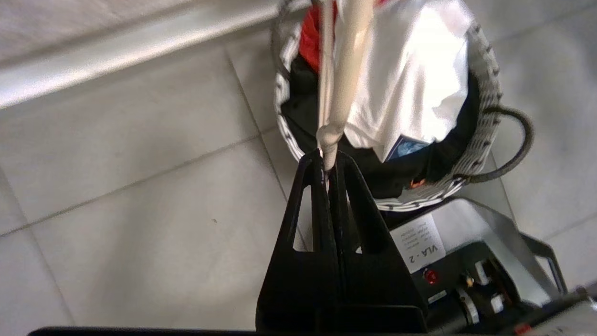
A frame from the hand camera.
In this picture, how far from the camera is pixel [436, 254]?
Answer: 612 millimeters
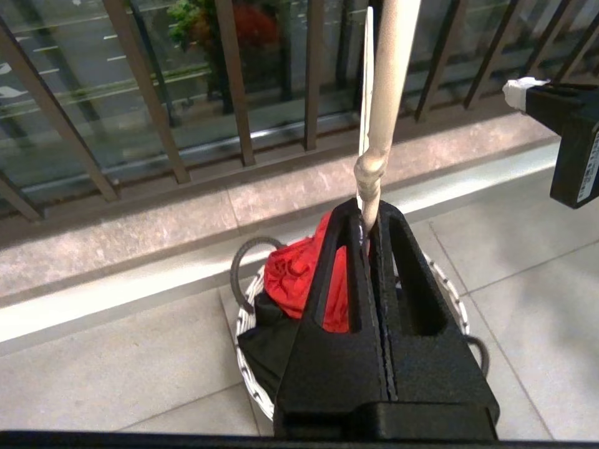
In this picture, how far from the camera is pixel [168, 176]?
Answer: 792 millimeters
